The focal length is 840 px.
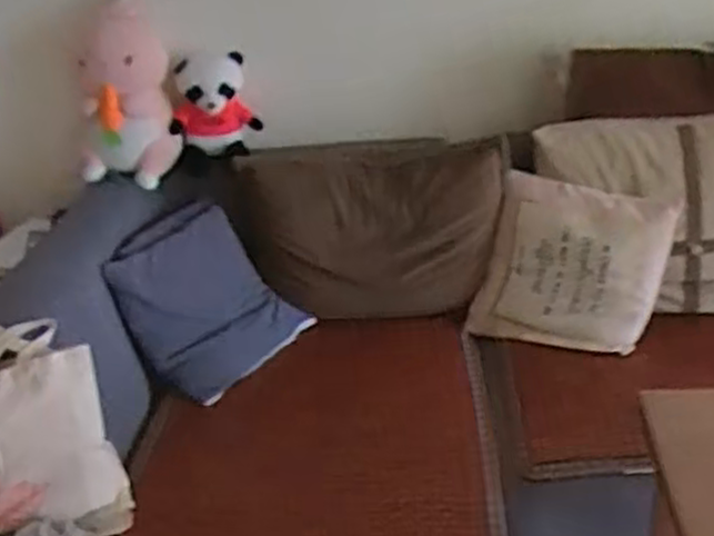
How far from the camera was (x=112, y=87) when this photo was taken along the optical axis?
6.612 ft

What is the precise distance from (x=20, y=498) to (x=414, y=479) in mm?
682

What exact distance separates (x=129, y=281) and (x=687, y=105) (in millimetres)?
1285

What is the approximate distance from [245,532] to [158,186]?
874 millimetres

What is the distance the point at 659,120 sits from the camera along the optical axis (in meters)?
1.864

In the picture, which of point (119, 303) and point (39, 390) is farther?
point (119, 303)

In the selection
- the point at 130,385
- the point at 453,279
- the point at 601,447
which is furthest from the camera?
the point at 453,279

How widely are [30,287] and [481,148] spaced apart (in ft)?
3.438

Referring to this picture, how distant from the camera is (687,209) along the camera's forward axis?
1.776 m

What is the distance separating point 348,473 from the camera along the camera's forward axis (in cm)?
158.5

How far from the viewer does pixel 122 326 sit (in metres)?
1.773

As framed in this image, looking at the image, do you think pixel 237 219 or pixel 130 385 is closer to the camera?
pixel 130 385

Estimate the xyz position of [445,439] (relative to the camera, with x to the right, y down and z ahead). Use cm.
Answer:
(17.1, 33.0, 162.6)

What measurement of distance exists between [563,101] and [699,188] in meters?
0.372

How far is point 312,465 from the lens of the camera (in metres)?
1.616

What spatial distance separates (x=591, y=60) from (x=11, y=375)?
1.316 meters

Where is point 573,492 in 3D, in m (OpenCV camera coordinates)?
(0.381, 0.394, 1.488)

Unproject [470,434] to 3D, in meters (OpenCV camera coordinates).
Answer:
(0.215, 0.316, 1.607)

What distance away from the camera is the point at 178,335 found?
1.768 meters

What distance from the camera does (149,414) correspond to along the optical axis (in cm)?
172.0

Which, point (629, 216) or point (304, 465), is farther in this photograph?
point (629, 216)

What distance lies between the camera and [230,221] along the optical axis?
1.983 m

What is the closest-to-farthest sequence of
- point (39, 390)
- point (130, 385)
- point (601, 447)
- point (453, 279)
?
point (39, 390) → point (601, 447) → point (130, 385) → point (453, 279)
